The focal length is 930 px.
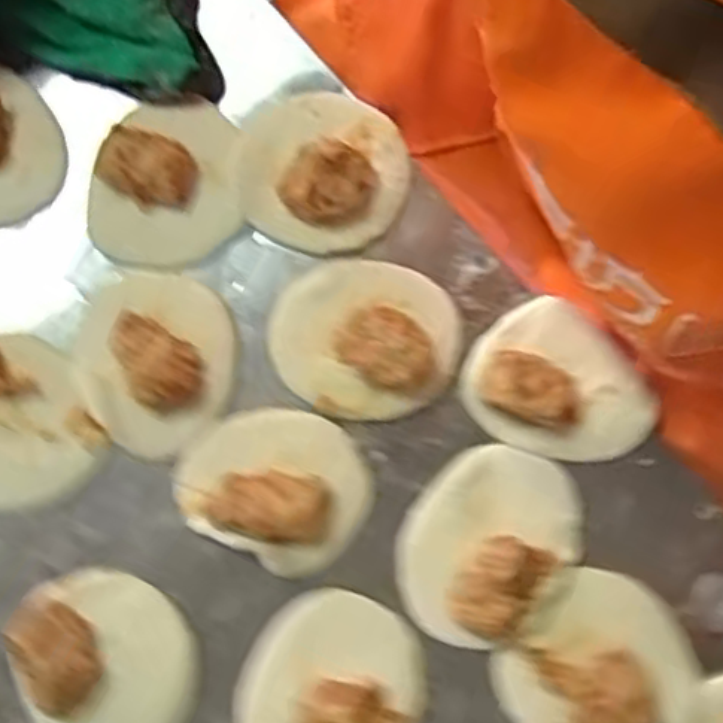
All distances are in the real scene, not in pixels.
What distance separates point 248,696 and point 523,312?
24.0cm

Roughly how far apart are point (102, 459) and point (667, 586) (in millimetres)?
296

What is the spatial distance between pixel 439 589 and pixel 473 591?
0.86 inches

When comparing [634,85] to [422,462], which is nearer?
[634,85]

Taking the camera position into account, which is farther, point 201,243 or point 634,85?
point 201,243

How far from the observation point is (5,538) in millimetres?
488

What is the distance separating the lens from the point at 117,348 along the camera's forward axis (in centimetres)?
47.5

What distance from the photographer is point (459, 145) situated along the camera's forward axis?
1.805ft

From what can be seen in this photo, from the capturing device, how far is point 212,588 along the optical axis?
0.49 metres

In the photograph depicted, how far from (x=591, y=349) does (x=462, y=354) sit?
6.7 centimetres

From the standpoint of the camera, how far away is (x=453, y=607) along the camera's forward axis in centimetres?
45.5

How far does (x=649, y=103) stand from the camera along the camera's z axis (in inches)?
12.16

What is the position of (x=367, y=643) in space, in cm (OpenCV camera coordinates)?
(0.3, 14.0, 46.6)

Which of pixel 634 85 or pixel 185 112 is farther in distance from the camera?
pixel 185 112

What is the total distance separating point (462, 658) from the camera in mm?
472

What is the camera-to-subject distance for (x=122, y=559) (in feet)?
1.61

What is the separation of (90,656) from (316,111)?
12.05 inches

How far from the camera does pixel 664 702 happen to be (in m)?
0.45

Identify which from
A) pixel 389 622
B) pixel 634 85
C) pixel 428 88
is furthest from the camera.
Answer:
pixel 428 88

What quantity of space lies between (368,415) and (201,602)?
131 mm

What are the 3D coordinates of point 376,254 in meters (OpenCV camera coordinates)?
(0.008, -0.058, 0.497)

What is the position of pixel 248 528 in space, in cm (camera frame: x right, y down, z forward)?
(-5.5, 8.1, 45.3)

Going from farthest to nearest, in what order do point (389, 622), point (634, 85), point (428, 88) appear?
1. point (428, 88)
2. point (389, 622)
3. point (634, 85)
